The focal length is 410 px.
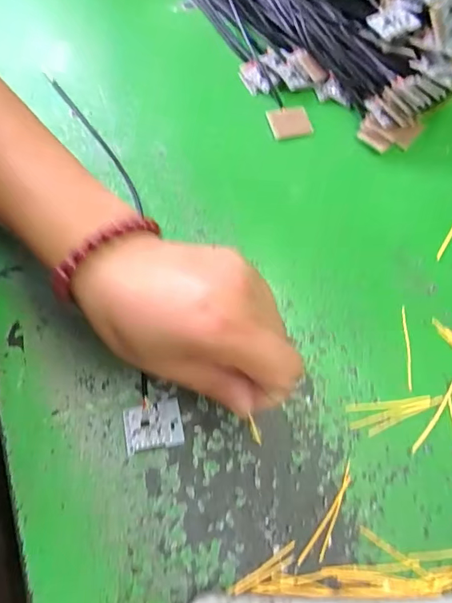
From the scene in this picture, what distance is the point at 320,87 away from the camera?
339 millimetres

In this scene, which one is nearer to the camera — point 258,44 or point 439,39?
point 439,39

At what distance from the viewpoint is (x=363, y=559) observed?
0.716 ft

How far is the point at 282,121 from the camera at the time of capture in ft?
1.064

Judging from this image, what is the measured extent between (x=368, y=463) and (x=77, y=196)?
0.216 m

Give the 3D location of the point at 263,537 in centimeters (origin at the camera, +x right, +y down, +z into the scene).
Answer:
(2.0, 12.6, 22.1)

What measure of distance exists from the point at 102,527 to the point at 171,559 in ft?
0.132

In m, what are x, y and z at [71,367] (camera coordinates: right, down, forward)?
(-0.093, 0.039, 0.247)

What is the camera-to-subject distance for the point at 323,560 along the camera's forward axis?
21.7cm

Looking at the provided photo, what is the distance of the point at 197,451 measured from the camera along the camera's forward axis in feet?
0.774

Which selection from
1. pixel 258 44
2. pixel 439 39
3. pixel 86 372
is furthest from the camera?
pixel 258 44

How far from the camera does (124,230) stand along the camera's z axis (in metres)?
0.204

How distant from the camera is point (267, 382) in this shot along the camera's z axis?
18.7 cm

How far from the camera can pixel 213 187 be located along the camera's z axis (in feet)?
1.157

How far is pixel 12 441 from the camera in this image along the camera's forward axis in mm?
230

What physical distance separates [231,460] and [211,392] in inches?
2.23

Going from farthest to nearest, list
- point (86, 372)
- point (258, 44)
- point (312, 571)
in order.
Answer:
point (258, 44), point (86, 372), point (312, 571)

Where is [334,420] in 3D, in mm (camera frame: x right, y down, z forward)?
(64, 70, 245)

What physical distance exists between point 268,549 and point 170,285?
150 mm

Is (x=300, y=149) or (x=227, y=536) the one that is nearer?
(x=227, y=536)

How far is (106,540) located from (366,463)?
0.148 meters

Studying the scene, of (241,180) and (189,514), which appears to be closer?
(189,514)

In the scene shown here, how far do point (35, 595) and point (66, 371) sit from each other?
0.113 m
